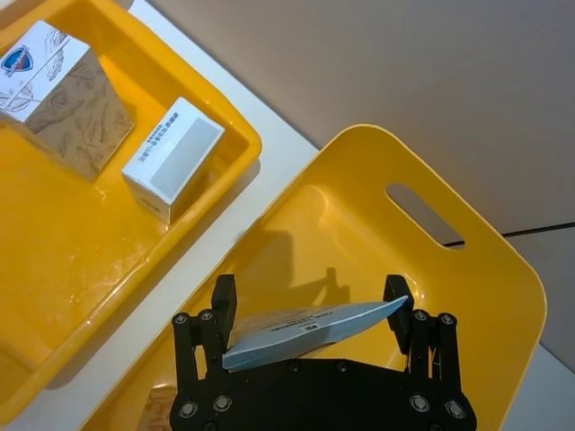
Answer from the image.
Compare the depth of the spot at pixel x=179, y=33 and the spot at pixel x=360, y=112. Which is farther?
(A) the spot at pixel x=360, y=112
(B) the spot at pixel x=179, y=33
(B) the spot at pixel x=179, y=33
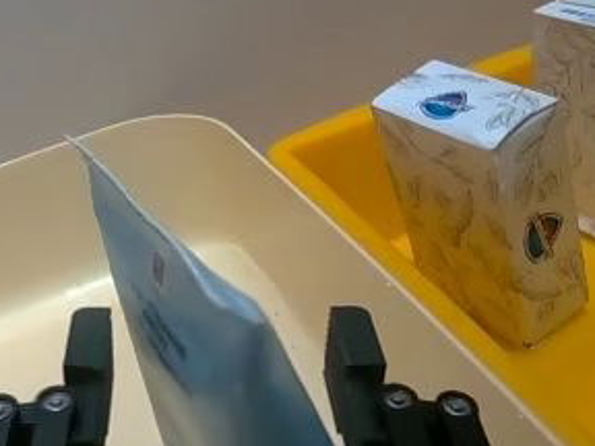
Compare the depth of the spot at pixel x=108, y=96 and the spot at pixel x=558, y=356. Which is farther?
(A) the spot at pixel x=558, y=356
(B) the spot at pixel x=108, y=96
(B) the spot at pixel x=108, y=96
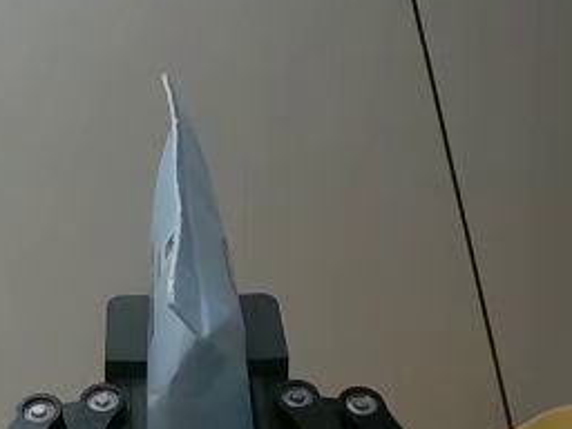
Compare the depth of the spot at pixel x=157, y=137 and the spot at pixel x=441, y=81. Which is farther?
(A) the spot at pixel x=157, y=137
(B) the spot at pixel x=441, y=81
(B) the spot at pixel x=441, y=81
